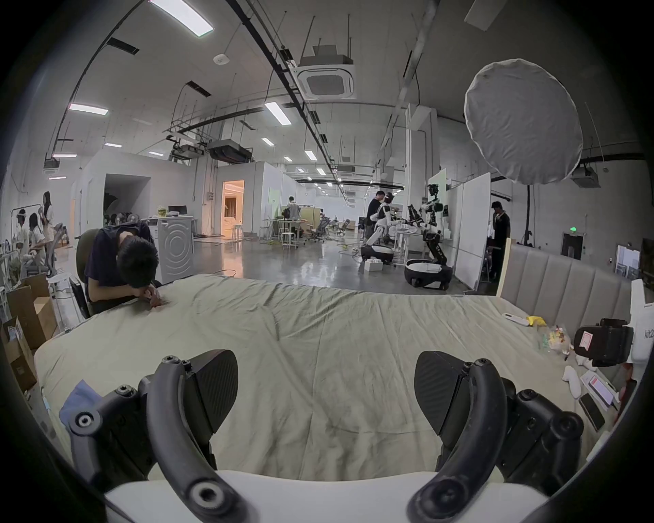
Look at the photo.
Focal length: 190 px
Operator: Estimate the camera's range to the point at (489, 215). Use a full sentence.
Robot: The point at (489, 215) appears at a camera distance of 78 inches.
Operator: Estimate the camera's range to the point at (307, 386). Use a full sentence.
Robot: The point at (307, 386) appears at a camera distance of 15 inches.
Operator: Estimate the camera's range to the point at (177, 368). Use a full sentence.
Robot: The point at (177, 368) appears at a camera distance of 2 inches.
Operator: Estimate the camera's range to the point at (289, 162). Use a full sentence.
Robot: The point at (289, 162) appears at a camera distance of 286 inches.
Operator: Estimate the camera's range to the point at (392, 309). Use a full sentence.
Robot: The point at (392, 309) appears at a camera distance of 31 inches.
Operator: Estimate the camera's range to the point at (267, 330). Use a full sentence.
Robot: The point at (267, 330) appears at a camera distance of 23 inches.
